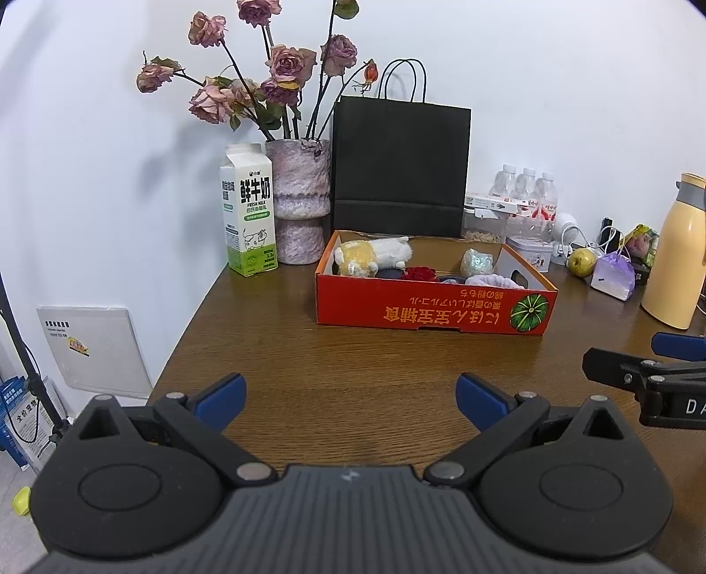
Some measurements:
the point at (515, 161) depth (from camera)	69.5 centimetres
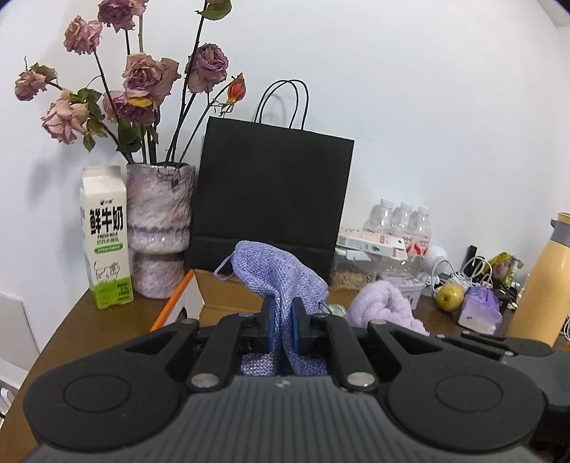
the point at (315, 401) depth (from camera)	5.2 centimetres
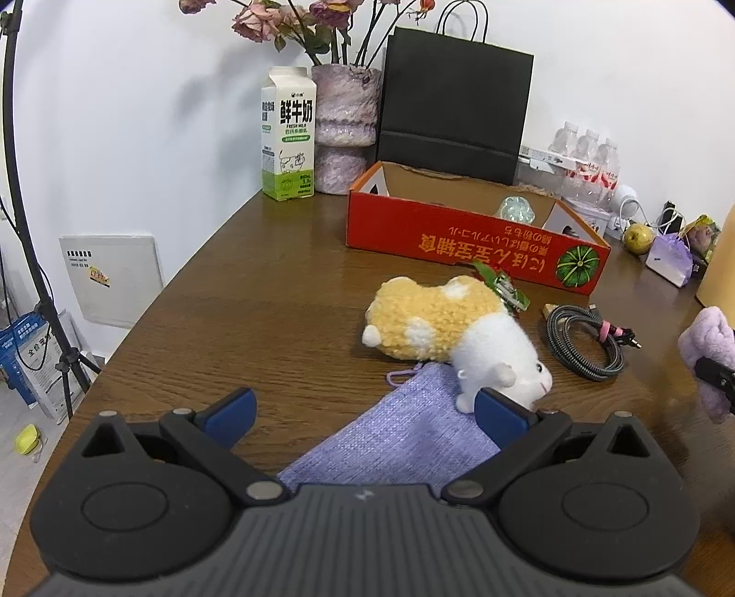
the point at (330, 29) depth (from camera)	40.6 centimetres
